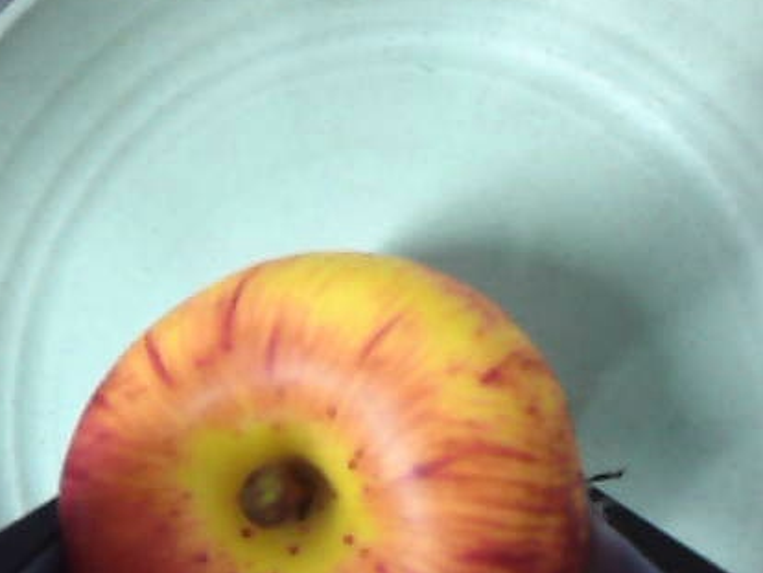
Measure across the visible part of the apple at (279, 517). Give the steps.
True span ≈ 6.3 cm
Edges: (64, 537), (583, 490)
Span in the image = sqrt((583 - 64)^2 + (537 - 490)^2) = 521 px
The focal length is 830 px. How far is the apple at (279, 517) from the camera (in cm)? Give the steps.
Distance from the camera = focal length * true span / span in the image = 830 * 6.3 / 521 = 10.0 cm
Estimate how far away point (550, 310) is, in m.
0.146
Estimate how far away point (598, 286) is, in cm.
14.4
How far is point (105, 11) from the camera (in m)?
0.154
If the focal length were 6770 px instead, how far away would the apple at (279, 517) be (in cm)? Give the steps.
Distance from the camera = focal length * true span / span in the image = 6770 * 6.3 / 521 = 81.9 cm
